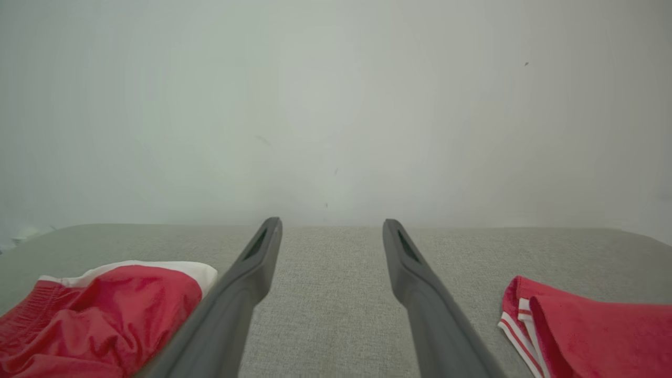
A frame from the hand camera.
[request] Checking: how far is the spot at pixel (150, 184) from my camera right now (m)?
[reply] Estimated at 0.704 m.
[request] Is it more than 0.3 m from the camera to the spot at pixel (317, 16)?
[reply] Yes
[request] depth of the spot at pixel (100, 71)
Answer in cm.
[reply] Roughly 58.2 cm.
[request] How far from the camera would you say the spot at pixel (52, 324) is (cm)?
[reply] Looks like 17.0 cm.
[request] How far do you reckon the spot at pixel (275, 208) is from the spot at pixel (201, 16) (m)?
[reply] That's roughly 0.446 m.
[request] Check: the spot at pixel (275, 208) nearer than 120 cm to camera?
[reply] Yes
